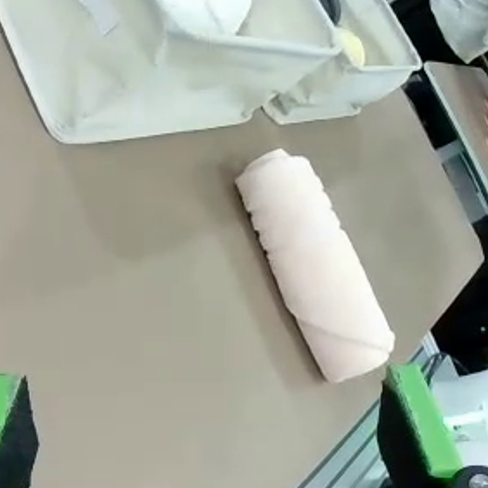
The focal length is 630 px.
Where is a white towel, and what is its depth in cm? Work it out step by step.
Pixel: (324, 284)
Opposite edges: (265, 156), (365, 373)
Apparent size = sqrt((365 - 265)^2 + (373 - 156)^2) = 239 px
True size ≈ 21.0 cm
Depth = focal length * true size / apparent size = 630 * 21.0 / 239 = 55.4 cm
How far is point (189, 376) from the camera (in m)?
0.44
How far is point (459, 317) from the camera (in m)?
2.03
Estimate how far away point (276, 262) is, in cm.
55.3
